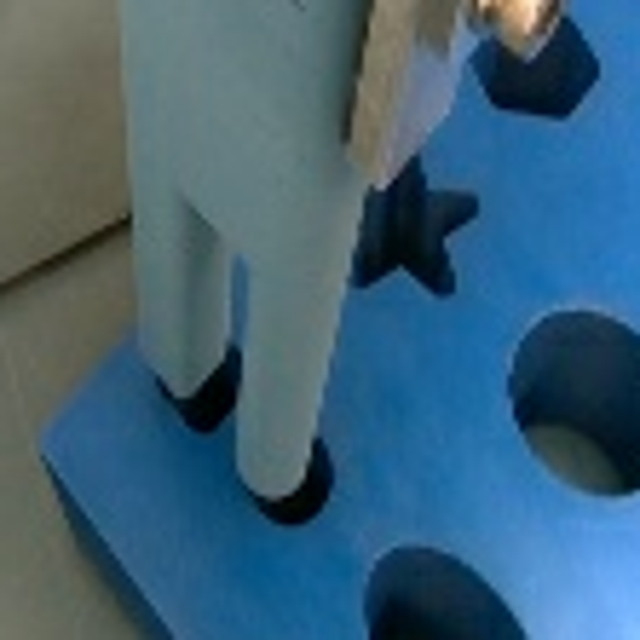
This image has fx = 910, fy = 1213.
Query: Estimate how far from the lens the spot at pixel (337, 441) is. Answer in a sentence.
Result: The spot at pixel (337, 441) appears at a camera distance of 25.2 cm.
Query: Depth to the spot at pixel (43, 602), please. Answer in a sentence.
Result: In this image, the depth of the spot at pixel (43, 602) is roughly 28.4 cm.
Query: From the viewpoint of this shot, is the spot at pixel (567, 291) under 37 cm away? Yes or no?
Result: yes
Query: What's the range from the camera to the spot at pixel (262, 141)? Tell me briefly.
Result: The depth of the spot at pixel (262, 141) is 16.0 cm.
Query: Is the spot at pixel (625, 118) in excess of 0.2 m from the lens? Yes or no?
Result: yes
